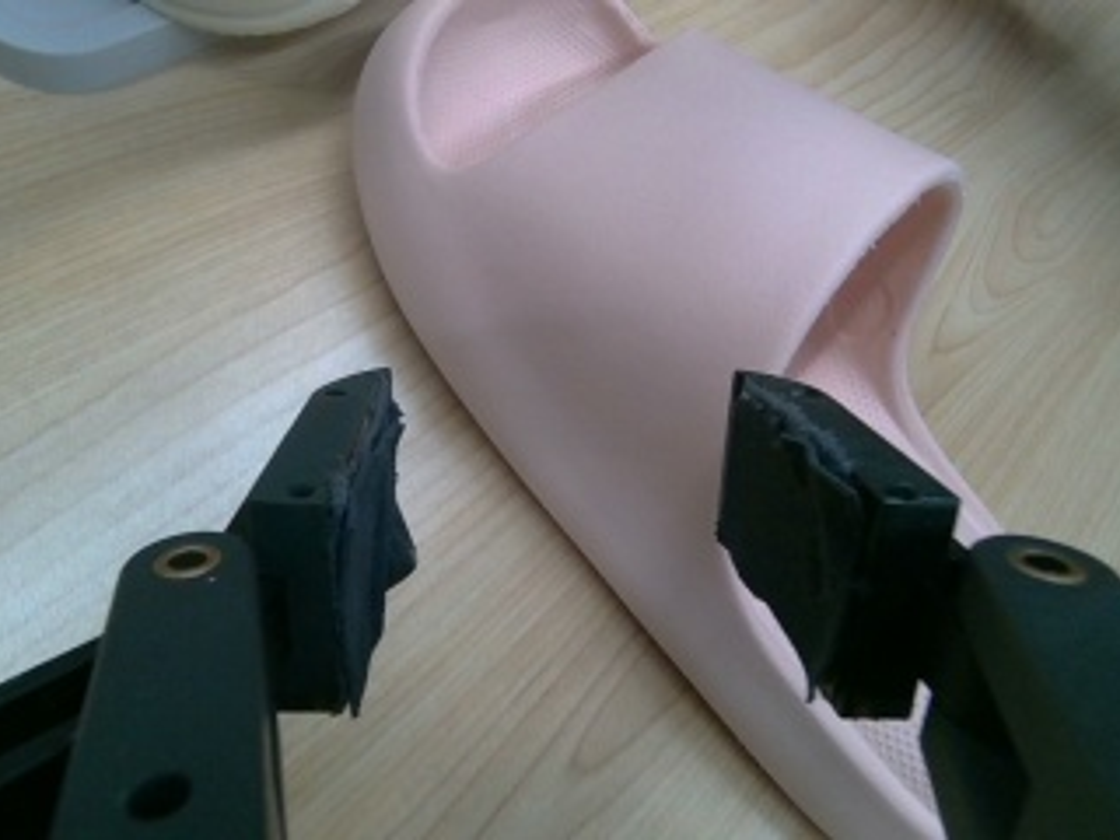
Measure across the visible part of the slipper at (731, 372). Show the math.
Real size ≈ 10.6 cm
Edges: (558, 517), (956, 185)
Size in pixels = √((956 − 558)² + (517 − 185)²) = 518 px
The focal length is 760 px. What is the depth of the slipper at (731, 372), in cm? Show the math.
Distance from the camera = focal length × real size / size in pixels = 760 × 10.6 / 518 = 15.6 cm
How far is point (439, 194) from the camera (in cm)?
17.1
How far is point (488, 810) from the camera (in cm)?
15.4
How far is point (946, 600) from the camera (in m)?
0.07
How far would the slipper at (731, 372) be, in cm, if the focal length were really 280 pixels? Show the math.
Distance from the camera = focal length × real size / size in pixels = 280 × 10.6 / 518 = 5.7 cm
